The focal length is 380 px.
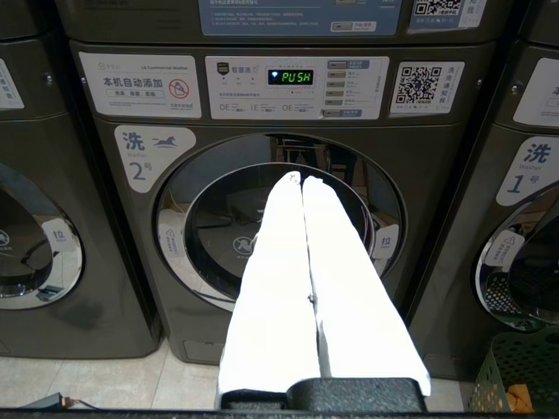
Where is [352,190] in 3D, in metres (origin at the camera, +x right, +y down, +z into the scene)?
(0.143, -0.039, 0.760)

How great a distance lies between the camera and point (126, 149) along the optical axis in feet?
2.286

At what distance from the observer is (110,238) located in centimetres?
89.1

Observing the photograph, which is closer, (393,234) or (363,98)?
(363,98)

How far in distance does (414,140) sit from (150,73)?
0.456 meters

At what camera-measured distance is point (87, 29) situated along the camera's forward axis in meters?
0.561

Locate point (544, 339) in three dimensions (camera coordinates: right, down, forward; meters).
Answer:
(0.666, 0.327, 0.977)

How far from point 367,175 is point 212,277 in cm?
44.4

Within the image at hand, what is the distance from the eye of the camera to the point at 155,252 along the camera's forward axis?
0.879 metres

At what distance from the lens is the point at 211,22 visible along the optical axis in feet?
1.794

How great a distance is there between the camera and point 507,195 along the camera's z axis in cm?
73.1

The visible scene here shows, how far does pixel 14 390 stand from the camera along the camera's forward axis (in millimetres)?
1156

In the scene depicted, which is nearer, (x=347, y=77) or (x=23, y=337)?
(x=347, y=77)

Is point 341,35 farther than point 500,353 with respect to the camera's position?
No

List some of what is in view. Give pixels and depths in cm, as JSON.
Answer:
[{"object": "pale tiled floor", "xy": [98, 381], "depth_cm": 117.5}, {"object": "laundry basket", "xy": [552, 372], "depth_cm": 104.8}]

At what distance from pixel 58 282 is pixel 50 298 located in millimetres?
83

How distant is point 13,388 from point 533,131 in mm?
1516

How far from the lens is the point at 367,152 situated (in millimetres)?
697
